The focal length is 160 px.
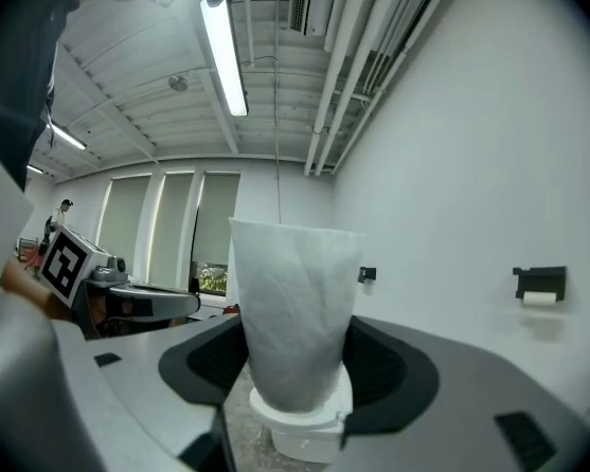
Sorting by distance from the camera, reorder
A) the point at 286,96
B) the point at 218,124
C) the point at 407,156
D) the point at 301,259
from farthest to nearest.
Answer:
the point at 218,124, the point at 286,96, the point at 407,156, the point at 301,259

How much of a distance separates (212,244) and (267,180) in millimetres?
1427

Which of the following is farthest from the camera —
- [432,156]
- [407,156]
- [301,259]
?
[407,156]

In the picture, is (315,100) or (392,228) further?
(315,100)

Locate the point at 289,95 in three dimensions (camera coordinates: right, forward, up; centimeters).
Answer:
(-5.9, 153.1, 166.8)

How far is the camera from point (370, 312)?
46.55 inches

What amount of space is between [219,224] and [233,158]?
125.6 cm

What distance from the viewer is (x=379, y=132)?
4.037 ft

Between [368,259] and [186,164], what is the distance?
342.0 centimetres

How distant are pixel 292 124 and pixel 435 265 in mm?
2304

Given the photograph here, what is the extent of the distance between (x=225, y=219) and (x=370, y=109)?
2.500 metres

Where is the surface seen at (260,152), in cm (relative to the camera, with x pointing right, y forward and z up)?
(-58.2, 245.7, 139.2)

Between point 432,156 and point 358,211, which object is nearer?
point 432,156

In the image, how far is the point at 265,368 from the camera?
0.091 m

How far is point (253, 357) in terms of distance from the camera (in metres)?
0.094

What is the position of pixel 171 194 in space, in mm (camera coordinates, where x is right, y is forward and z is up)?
(-2420, 2601, 815)

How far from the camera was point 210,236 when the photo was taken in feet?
8.173

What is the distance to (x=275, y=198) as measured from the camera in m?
2.554

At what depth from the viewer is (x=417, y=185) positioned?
2.650 ft

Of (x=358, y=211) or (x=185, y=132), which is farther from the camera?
(x=185, y=132)

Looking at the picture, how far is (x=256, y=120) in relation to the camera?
6.290 ft

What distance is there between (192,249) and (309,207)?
83.22 inches

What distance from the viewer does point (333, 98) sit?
4.828 ft
